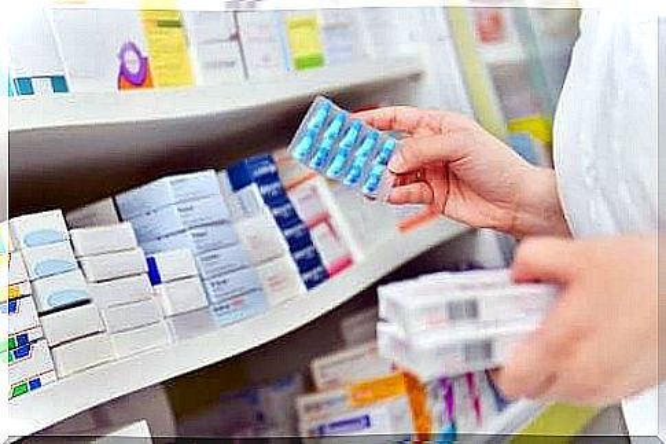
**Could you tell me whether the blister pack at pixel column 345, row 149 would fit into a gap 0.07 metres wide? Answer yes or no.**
Yes.

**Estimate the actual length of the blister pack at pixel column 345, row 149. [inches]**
3.5 inches.

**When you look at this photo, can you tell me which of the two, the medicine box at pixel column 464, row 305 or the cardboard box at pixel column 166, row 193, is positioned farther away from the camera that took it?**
The cardboard box.

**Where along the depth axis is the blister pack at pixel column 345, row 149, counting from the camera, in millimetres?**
1348 millimetres.

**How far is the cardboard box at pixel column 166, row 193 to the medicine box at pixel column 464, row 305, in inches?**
19.2 inches.

